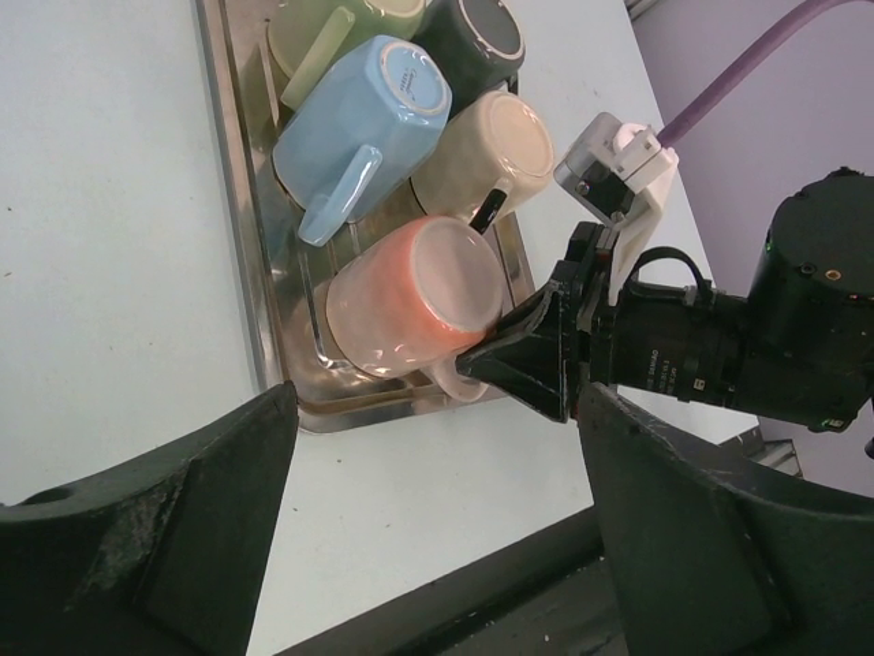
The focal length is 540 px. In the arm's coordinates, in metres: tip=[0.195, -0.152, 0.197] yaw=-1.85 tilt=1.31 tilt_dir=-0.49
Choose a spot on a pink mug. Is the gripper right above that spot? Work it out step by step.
Pink mug: at (410, 301)
Spot straight below the gripper: (228, 462)
Gap right in the picture ≈ 0.061 m
Gap up in the picture ≈ 0.082 m
Picture right, in the arm's axes = (cos(yaw), sin(yaw)) = (cos(-1.85), sin(-1.85)) = (-0.276, -0.961)
Picture up, in the arm's axes = (-sin(yaw), cos(yaw)) = (0.961, -0.276)
Move = gap right × picture right + gap up × picture up = 0.061 × (-0.276, -0.961) + 0.082 × (0.961, -0.276) = (0.062, -0.081) m
Target = tip + move = (0.195, -0.152) + (0.062, -0.081) = (0.257, -0.233) m
Length of the move = √(0.062² + (-0.081)²) = 0.102 m
Lined up (within 0.02 m)? 0.102 ≥ 0.02, so no
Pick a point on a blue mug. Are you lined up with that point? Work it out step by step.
Blue mug: at (362, 130)
Spot straight below the gripper: (228, 462)
Gap right in the picture ≈ 0.025 m
Gap up in the picture ≈ 0.176 m
Picture right, in the arm's axes = (cos(yaw), sin(yaw)) = (cos(-1.85), sin(-1.85)) = (-0.276, -0.961)
Picture up, in the arm's axes = (-sin(yaw), cos(yaw)) = (0.961, -0.276)
Move = gap right × picture right + gap up × picture up = 0.025 × (-0.276, -0.961) + 0.176 × (0.961, -0.276) = (0.162, -0.073) m
Target = tip + move = (0.195, -0.152) + (0.162, -0.073) = (0.357, -0.225) m
Length of the move = √(0.162² + (-0.073)²) = 0.178 m
Lined up (within 0.02 m)? 0.178 ≥ 0.02, so no
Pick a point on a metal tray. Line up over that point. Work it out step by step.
Metal tray: at (328, 410)
Spot straight below the gripper: (228, 462)
Gap right in the picture ≈ 0.056 m
Gap up in the picture ≈ 0.035 m
Picture right, in the arm's axes = (cos(yaw), sin(yaw)) = (cos(-1.85), sin(-1.85)) = (-0.276, -0.961)
Picture up, in the arm's axes = (-sin(yaw), cos(yaw)) = (0.961, -0.276)
Move = gap right × picture right + gap up × picture up = 0.056 × (-0.276, -0.961) + 0.035 × (0.961, -0.276) = (0.018, -0.063) m
Target = tip + move = (0.195, -0.152) + (0.018, -0.063) = (0.213, -0.215) m
Length of the move = √(0.018² + (-0.063)²) = 0.066 m
Lined up already (within 0.02 m)? 0.066 ≥ 0.02, so no
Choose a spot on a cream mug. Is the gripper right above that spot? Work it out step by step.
Cream mug: at (499, 151)
Spot straight below the gripper: (228, 462)
Gap right in the picture ≈ 0.134 m
Gap up in the picture ≈ 0.216 m
Picture right, in the arm's axes = (cos(yaw), sin(yaw)) = (cos(-1.85), sin(-1.85)) = (-0.276, -0.961)
Picture up, in the arm's axes = (-sin(yaw), cos(yaw)) = (0.961, -0.276)
Move = gap right × picture right + gap up × picture up = 0.134 × (-0.276, -0.961) + 0.216 × (0.961, -0.276) = (0.171, -0.188) m
Target = tip + move = (0.195, -0.152) + (0.171, -0.188) = (0.366, -0.340) m
Length of the move = √(0.171² + (-0.188)²) = 0.254 m
Lined up (within 0.02 m)? 0.254 ≥ 0.02, so no
